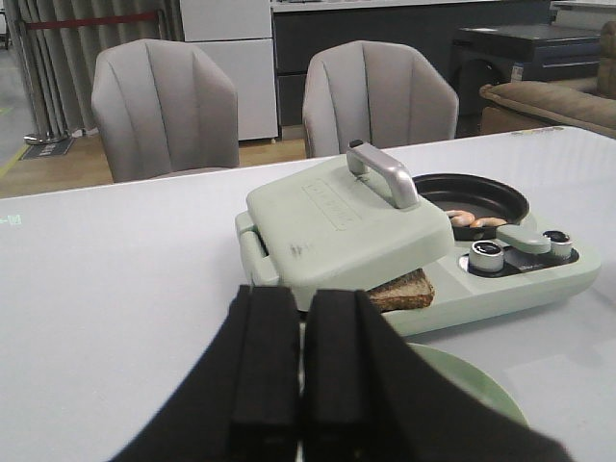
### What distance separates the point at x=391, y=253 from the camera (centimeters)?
Somewhere near 41.5 cm.

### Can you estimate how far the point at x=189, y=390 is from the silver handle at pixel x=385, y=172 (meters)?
Somewhere around 0.406 m.

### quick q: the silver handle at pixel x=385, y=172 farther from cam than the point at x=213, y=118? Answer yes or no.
No.

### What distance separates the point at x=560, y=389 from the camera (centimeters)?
Approximately 42.4 cm.

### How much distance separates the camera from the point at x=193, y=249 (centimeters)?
66.6 cm or so.

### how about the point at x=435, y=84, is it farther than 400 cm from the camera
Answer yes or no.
No.

